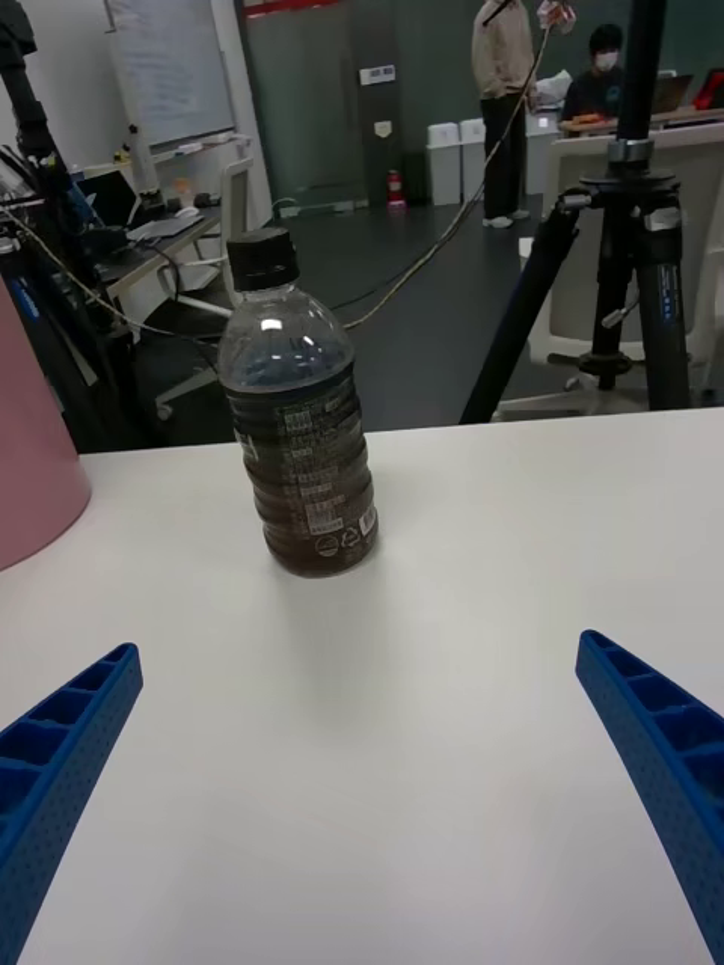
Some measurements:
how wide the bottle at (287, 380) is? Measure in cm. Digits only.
6.1
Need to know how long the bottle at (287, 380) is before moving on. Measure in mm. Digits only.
182
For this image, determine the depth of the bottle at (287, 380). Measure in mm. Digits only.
273
